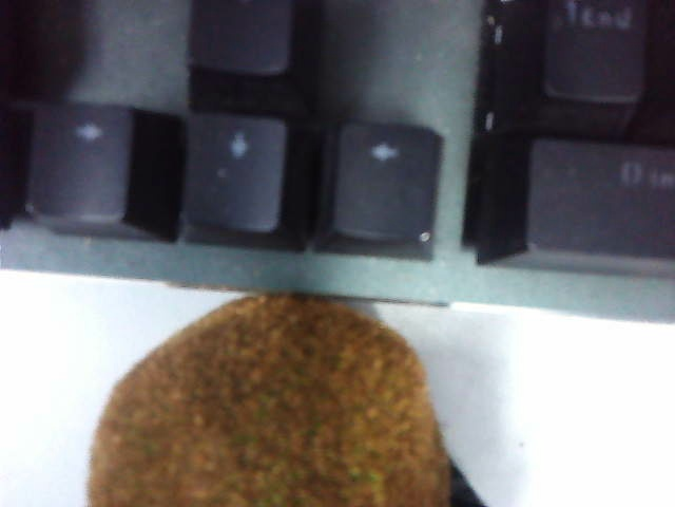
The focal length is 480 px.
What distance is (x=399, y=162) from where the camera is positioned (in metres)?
0.06

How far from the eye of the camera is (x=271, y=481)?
0.06 metres

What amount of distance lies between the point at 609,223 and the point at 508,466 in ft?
0.24

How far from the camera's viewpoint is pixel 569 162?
2.46 inches

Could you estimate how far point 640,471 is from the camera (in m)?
0.11

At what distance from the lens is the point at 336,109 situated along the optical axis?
7.1cm

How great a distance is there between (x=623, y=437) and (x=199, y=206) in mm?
109

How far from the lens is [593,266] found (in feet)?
0.23

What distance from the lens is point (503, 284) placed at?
7.6 cm

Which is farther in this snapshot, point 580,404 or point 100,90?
point 580,404

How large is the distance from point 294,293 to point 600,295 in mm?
48

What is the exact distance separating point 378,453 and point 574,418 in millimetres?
71

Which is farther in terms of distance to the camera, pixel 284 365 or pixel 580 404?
pixel 580 404

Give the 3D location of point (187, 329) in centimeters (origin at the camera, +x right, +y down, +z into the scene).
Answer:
(-2.5, 1.2, 7.6)

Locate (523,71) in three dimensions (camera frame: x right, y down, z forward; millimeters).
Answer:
(24, -24, 63)

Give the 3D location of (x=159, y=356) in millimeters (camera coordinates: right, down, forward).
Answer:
(-26, 15, 69)

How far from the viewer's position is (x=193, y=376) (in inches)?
2.51

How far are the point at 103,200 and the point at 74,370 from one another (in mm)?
59

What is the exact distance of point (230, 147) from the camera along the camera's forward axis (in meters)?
0.06

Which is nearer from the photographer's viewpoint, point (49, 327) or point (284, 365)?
point (284, 365)

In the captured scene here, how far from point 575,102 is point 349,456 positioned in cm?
5.2
